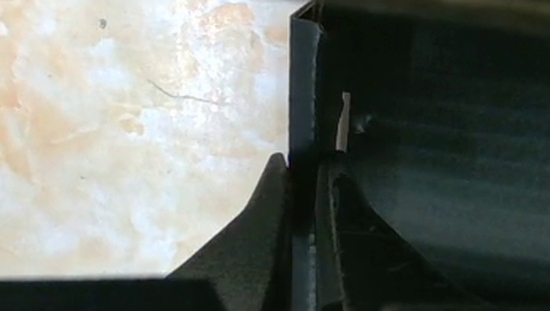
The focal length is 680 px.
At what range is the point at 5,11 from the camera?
0.617 feet

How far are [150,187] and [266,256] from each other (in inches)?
4.43

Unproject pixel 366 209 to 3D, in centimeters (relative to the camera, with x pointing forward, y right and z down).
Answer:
(11.3, 1.5, 0.9)

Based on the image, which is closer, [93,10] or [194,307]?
[194,307]

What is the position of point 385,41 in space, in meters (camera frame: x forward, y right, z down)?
(0.145, 0.024, -0.025)

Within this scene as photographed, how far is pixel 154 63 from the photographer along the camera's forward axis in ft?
0.589

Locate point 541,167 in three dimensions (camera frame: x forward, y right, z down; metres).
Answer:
(0.149, 0.060, 0.003)

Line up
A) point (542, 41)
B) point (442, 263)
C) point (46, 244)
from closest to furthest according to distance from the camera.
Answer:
1. point (542, 41)
2. point (442, 263)
3. point (46, 244)

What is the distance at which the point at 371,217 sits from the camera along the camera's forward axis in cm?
10.8

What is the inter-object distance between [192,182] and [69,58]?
48 mm

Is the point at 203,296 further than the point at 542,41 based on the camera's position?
No

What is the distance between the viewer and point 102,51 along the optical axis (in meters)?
0.184

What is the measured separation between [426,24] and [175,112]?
0.075 metres

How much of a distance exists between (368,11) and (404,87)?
1.9cm

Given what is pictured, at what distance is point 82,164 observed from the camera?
0.666ft

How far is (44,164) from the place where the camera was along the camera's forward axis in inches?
8.19

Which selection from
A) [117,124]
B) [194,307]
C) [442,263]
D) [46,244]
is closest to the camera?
[194,307]

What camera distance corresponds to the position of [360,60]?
0.149 meters

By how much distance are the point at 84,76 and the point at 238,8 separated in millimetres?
52

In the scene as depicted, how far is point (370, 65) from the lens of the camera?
149 mm

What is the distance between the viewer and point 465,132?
0.151 m

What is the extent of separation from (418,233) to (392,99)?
36mm
